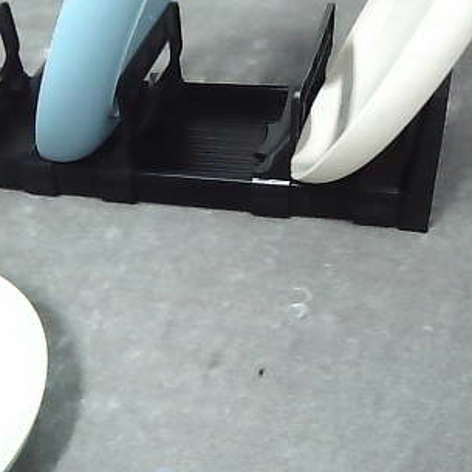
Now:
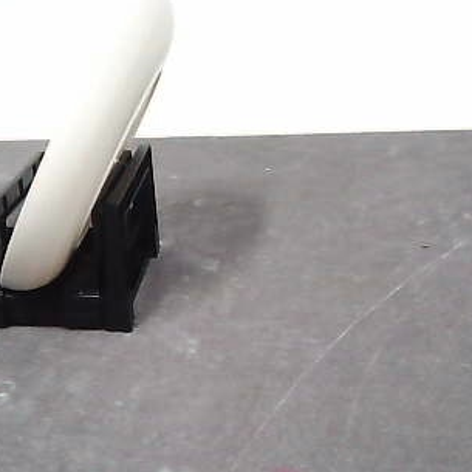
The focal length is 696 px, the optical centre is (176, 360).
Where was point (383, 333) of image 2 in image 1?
out of view
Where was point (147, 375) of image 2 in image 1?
[455, 293]
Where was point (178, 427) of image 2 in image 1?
out of view
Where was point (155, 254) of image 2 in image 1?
[444, 124]
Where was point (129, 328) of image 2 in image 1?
[425, 228]
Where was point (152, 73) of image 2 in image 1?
out of view
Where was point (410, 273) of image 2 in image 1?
out of view
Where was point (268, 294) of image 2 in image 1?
out of view
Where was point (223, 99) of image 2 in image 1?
out of view
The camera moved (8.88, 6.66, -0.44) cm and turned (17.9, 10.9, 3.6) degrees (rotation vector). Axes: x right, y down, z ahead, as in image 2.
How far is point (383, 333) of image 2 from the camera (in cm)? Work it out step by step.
Same point in image 1: out of view, so can't triangulate
Estimated depth ≈ 39.6 cm
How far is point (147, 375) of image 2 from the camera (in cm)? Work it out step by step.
Same point in image 1: (455, 293)
Lens distortion: small
Corrected for the turn = (455, 293) rotated by (-17.9, -10.9, -3.6) degrees = (315, 498)
Shift in x = 315 - 147 = 168 px
Pixels from centre = 315 - 176 = 139 px
Depth = (focal length × move right - pixels from centre × move ahead) / shift = (696 × 8.88 - 139 × (-0.44)) / 168 = (6180.48 - (-61.16)) / 168 = 6241.64 / 168 = 37.2 cm
